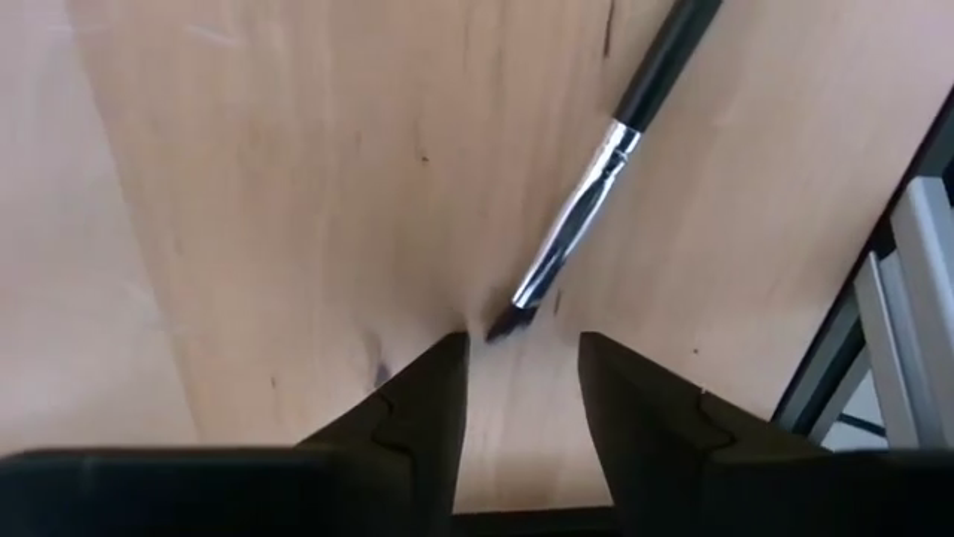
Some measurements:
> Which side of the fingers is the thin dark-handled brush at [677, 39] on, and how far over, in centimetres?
right by 2.2
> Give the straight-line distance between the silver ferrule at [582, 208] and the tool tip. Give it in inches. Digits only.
1.4
